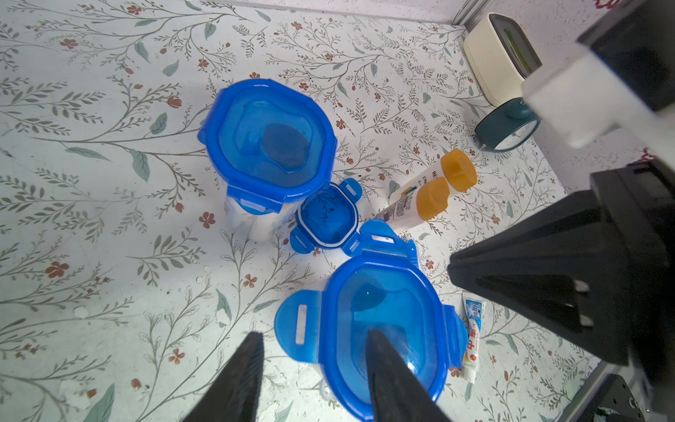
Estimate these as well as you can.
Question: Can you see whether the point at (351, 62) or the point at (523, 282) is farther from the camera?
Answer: The point at (351, 62).

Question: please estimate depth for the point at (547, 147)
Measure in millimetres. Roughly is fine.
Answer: Around 550 millimetres.

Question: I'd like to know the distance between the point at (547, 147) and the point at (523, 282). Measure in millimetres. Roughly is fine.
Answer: Around 607 millimetres.

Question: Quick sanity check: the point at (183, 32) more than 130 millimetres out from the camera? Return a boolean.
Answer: True

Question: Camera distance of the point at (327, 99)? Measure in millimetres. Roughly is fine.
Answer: Around 371 millimetres.

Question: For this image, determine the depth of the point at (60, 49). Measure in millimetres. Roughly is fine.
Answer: Around 269 millimetres.

